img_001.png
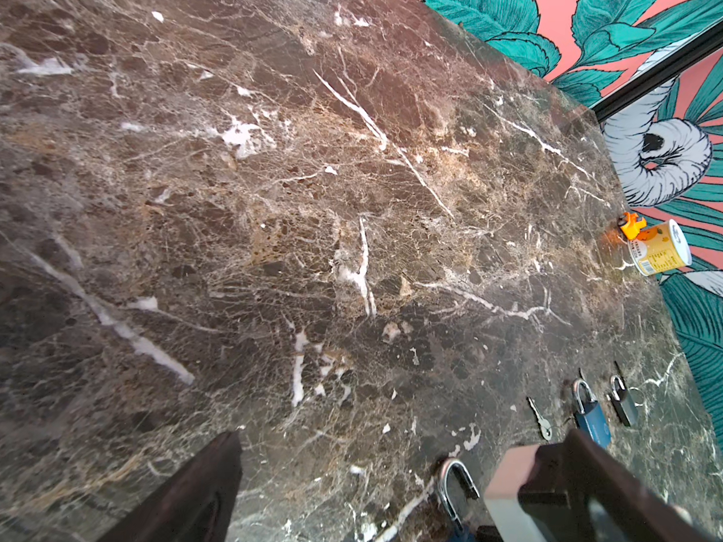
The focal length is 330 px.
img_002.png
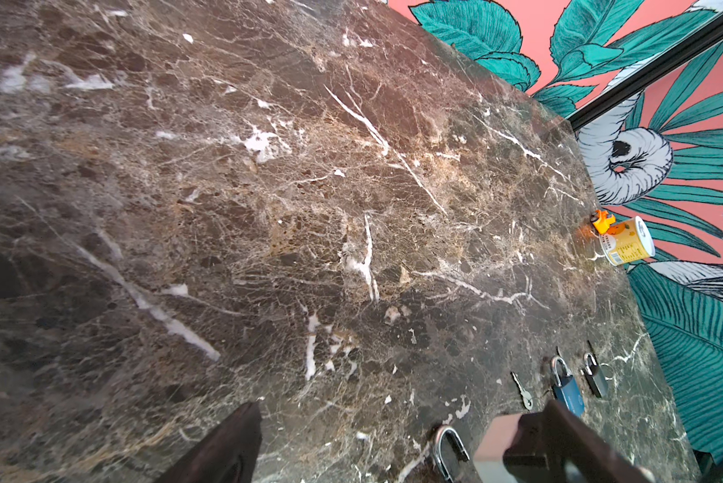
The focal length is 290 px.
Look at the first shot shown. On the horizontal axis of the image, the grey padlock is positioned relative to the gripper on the right.
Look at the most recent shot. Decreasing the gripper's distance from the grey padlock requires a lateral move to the right.
